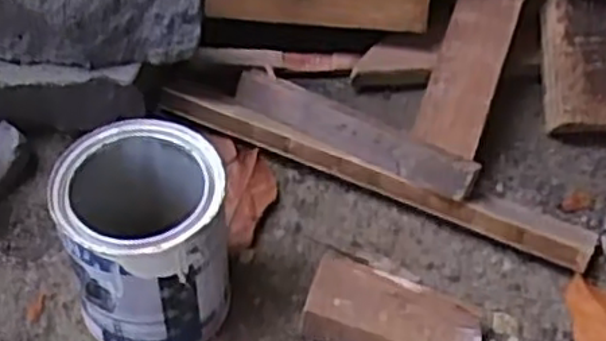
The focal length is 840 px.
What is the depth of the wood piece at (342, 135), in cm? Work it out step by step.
Opposite edges: (237, 84), (473, 187)
Real size ~ 20.1 cm
Size in pixels = sqrt((473 - 237)**2 + (187 - 84)**2) = 257 px
Distance from the camera = focal length * real size / size in pixels = 840 * 20.1 / 257 = 65.7 cm
